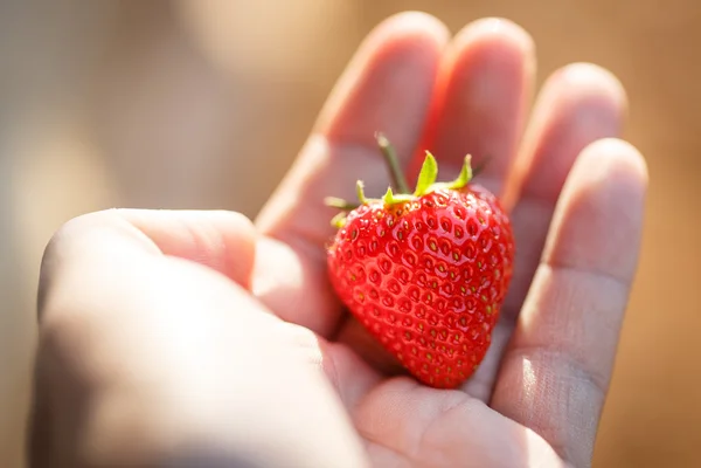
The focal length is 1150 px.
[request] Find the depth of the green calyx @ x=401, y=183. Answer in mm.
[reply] 185 millimetres
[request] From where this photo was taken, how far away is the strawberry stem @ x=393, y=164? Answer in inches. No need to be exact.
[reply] 7 inches
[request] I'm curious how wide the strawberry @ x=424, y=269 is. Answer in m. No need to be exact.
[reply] 0.03 metres
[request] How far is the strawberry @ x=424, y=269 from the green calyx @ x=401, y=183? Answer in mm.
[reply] 19 millimetres
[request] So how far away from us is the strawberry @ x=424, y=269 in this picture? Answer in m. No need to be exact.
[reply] 0.17 metres
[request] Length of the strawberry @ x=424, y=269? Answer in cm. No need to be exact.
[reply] 4 centimetres
